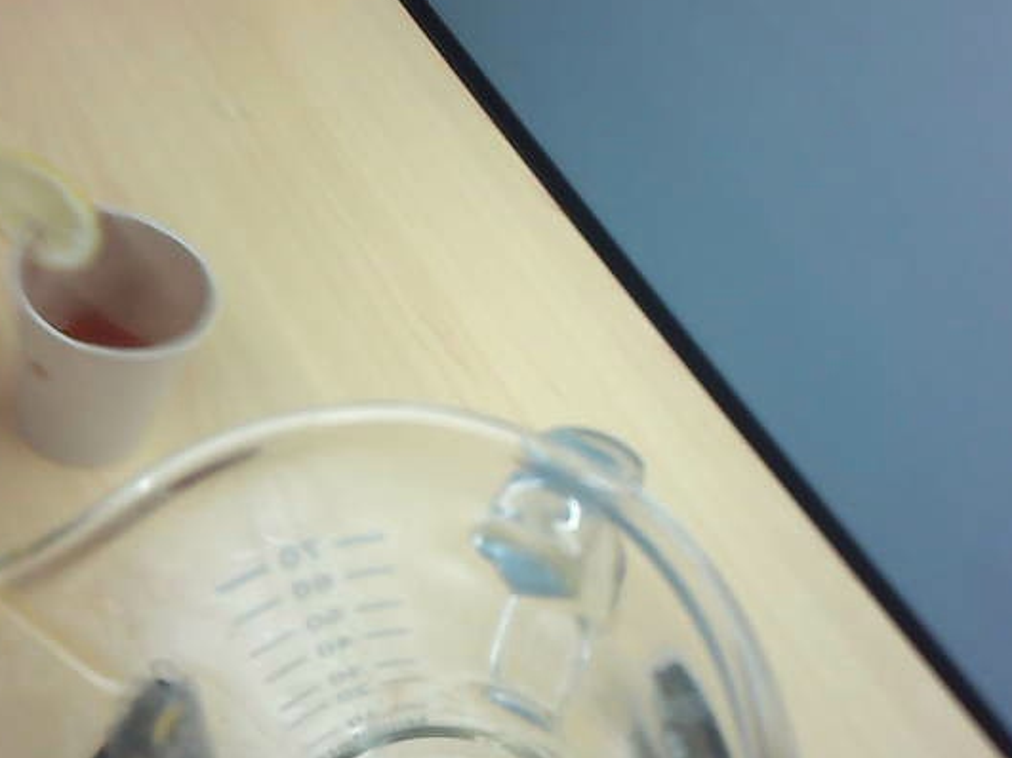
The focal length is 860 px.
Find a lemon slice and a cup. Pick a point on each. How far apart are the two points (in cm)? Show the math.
Lemon slice: at (29, 202), depth ≈ 33.1 cm
Cup: at (111, 326), depth ≈ 39.1 cm
Offset in the image plane ≈ 4.5 cm
Depth offset = 39.1 - 33.1 = 6.0 cm
Distance = sqrt(offset in the image plane^2 + depth offset^2) = sqrt(4.5^2 + 6.0^2) = 7.5 cm
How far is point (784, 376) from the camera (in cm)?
184.8
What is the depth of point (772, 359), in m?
1.861
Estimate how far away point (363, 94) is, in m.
0.681
